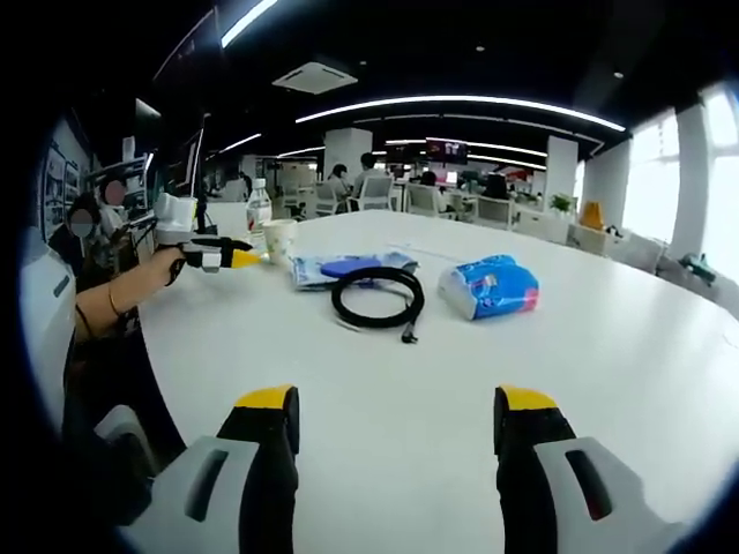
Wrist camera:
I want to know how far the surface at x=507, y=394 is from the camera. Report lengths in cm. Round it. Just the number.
9
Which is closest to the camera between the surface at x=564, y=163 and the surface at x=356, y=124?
surface at x=564, y=163
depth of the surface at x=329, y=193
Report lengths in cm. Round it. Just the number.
353
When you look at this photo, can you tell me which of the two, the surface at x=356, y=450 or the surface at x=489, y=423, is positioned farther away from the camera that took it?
surface at x=489, y=423
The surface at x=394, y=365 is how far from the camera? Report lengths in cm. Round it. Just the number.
23
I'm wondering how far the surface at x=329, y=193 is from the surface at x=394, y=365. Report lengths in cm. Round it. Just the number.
373
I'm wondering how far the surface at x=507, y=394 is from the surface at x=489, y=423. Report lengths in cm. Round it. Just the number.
10
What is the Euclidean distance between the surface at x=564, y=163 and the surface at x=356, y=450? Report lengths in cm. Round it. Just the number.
575
